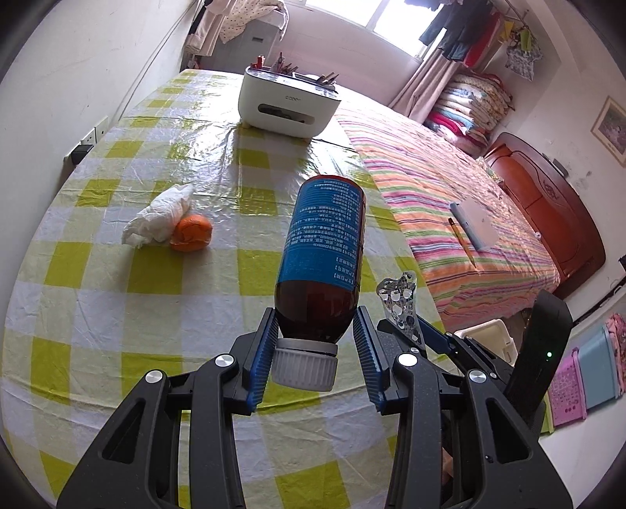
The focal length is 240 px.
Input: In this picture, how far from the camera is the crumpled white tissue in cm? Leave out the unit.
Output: 19.0
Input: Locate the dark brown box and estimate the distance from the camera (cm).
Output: No dark brown box in view.
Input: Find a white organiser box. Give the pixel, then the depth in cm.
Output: 288,102, 38.1 cm
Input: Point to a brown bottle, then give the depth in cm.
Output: 325,251, 11.2 cm
